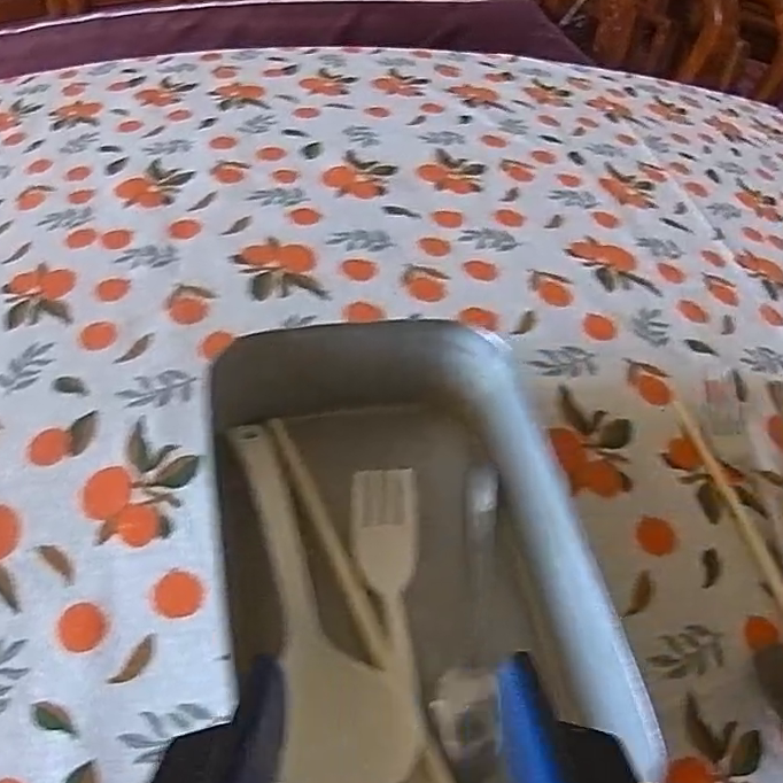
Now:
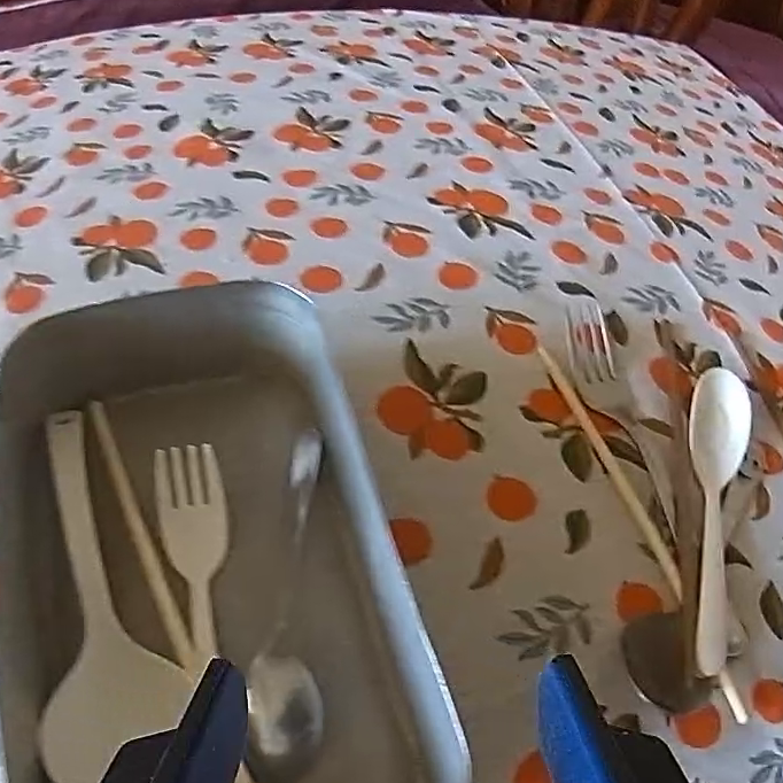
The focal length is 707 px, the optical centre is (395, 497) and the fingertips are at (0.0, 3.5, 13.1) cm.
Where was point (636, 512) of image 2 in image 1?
[759, 554]
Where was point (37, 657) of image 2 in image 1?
[233, 660]
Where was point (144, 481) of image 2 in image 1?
[338, 499]
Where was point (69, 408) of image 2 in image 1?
[250, 422]
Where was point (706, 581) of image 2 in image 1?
out of view
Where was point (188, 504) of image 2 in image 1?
[380, 523]
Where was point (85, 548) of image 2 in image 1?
[290, 559]
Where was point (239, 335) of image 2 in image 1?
[421, 370]
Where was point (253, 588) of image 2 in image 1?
[435, 604]
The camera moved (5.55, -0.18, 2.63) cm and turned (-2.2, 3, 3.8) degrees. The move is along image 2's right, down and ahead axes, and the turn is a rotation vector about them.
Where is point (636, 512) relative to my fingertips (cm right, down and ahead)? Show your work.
In image 1: (759, 554)
Lens distortion: too large to triangulate
Estimated depth ≈ 28.2 cm
Right of the camera ≈ 10.0 cm
Down from the camera ≈ 0.6 cm
Offset = (right, down, depth) - fingertips = (10.0, 0.6, 28.2) - (0.0, 3.5, 13.1) = (10.0, -2.9, 15.1) cm
If I closed now, would that point be between the fingertips? no
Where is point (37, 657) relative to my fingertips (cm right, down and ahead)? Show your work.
In image 1: (233, 660)
Lens distortion: too large to triangulate
Estimated depth ≈ 20.4 cm
Right of the camera ≈ -11.6 cm
Down from the camera ≈ 5.2 cm
Offset = (right, down, depth) - fingertips = (-11.6, 5.2, 20.4) - (0.0, 3.5, 13.1) = (-11.6, 1.7, 7.3) cm
If I closed now, would that point be between the fingertips? no
